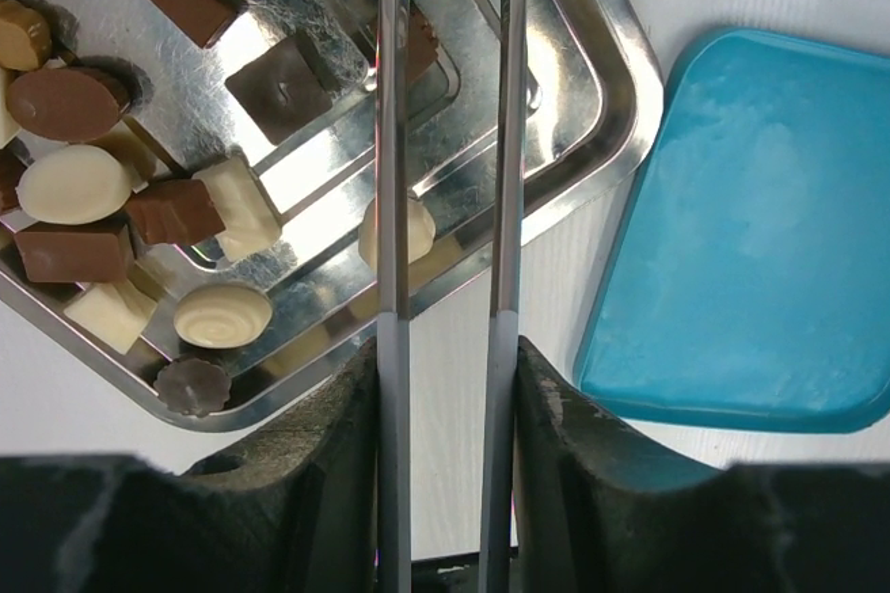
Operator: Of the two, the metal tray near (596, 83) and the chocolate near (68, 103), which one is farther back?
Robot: the metal tray
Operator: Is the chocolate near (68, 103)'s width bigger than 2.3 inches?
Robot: nope
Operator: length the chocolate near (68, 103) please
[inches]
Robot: 1.5 inches
